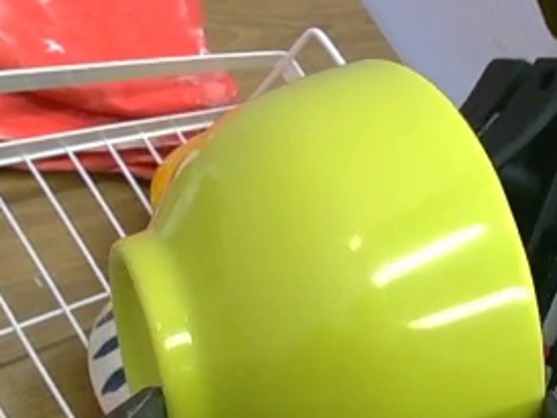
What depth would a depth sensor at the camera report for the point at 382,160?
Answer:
Approx. 13.9cm
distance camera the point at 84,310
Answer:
Approx. 46.0cm
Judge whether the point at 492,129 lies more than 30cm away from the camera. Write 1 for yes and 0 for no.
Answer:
0
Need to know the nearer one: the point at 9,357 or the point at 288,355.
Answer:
The point at 288,355
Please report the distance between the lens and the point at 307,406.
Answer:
Approx. 13.0cm
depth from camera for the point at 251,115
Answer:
Approx. 15.7cm
